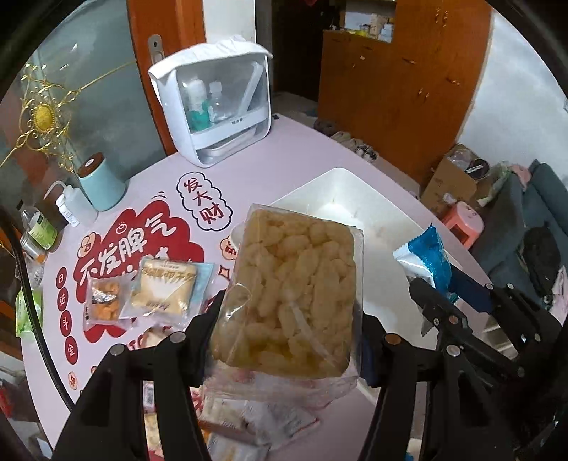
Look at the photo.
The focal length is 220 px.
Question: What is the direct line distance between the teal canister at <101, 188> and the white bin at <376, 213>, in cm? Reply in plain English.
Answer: The actual distance between the teal canister at <101, 188> and the white bin at <376, 213> is close to 64.6 cm.

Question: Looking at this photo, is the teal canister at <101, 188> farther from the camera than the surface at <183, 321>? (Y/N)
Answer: Y

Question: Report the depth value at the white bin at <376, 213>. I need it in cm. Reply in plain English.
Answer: The estimated depth of the white bin at <376, 213> from the camera is 37.4 cm.

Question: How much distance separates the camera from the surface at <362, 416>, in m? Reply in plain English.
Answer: In this image, the depth of the surface at <362, 416> is roughly 0.230 m.

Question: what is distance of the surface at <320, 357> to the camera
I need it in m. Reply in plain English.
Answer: The surface at <320, 357> has a depth from the camera of 0.071 m.

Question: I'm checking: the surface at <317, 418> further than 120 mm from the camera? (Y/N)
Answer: Y

